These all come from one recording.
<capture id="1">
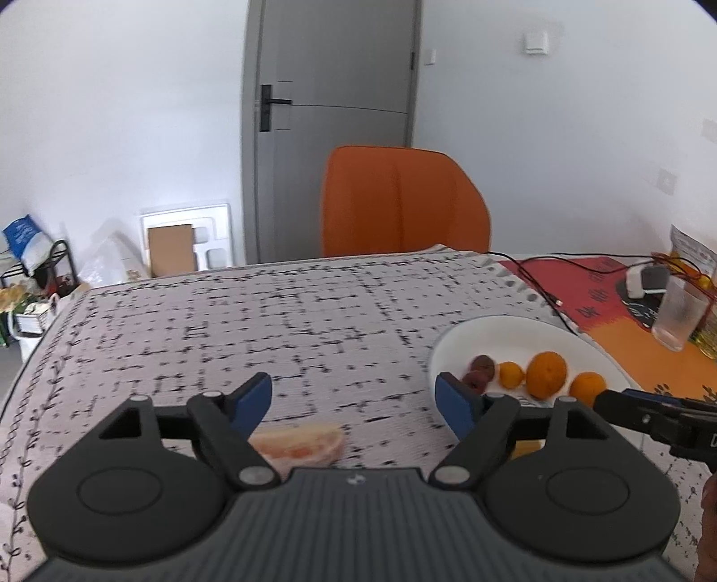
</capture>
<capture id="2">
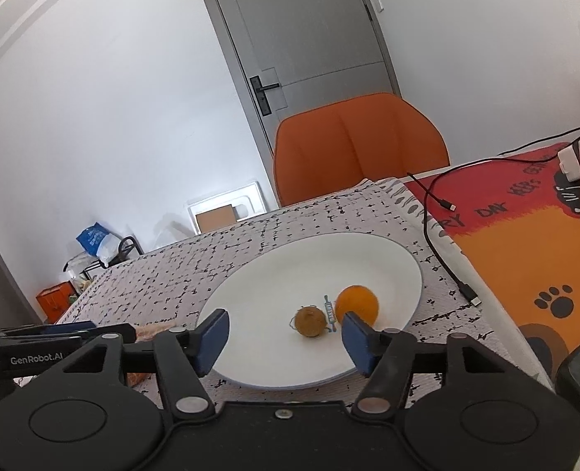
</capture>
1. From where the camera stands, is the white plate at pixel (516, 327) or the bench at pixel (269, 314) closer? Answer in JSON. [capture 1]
{"answer": "white plate"}
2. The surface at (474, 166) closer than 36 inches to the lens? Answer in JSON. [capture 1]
{"answer": false}
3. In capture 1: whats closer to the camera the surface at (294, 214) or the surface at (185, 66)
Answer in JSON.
{"answer": "surface at (185, 66)"}
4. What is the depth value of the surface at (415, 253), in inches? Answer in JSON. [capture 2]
{"answer_in": 12.5}
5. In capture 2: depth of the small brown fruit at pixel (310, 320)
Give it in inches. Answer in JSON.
{"answer_in": 9.7}
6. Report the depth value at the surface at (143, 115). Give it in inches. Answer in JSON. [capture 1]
{"answer_in": 44.9}
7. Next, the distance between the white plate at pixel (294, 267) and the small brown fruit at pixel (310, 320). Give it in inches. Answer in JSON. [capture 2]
{"answer_in": 3.8}
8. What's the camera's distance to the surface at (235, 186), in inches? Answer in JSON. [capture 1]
{"answer_in": 58.1}
